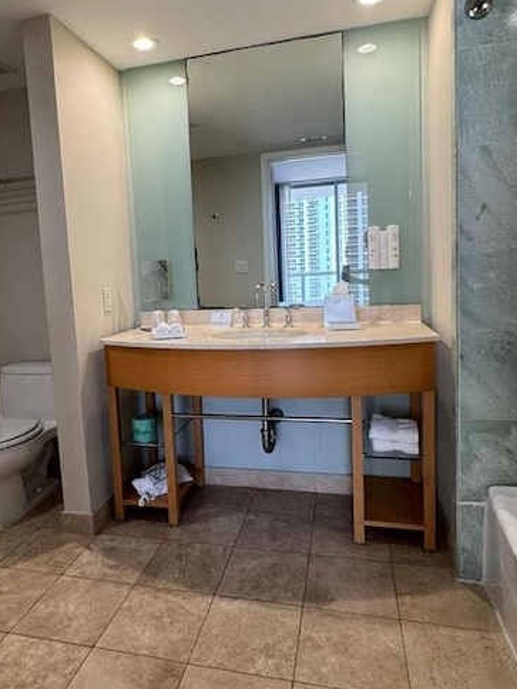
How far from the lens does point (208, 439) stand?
2.68m

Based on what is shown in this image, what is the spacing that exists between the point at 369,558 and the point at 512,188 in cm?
150

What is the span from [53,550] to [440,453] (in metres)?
1.76

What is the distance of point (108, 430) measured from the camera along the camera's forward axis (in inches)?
91.5

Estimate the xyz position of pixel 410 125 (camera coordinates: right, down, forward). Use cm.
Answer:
(71, -104, 224)

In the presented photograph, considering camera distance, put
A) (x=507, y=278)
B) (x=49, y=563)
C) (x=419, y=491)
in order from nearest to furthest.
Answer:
(x=507, y=278), (x=49, y=563), (x=419, y=491)

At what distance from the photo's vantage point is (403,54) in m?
2.19

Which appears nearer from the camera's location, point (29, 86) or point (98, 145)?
point (29, 86)

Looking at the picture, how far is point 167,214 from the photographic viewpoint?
2.50 meters

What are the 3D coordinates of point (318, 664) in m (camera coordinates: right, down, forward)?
(0.17, 0.96, 1.49)

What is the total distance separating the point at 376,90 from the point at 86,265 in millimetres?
1615

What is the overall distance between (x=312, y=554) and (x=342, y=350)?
873mm

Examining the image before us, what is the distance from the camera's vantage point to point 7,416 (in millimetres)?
2570

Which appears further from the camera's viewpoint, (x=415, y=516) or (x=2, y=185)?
(x=2, y=185)

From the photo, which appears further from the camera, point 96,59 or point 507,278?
point 96,59

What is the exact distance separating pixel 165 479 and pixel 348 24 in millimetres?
2329

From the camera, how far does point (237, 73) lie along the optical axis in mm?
2299

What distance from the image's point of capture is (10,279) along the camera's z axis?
8.82ft

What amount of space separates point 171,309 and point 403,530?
1.57 meters

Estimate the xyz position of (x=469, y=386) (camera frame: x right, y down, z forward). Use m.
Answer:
(0.73, 0.14, 1.73)

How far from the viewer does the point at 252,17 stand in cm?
197

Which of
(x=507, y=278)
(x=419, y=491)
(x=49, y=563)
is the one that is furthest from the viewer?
(x=419, y=491)

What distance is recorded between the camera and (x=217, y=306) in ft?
8.32
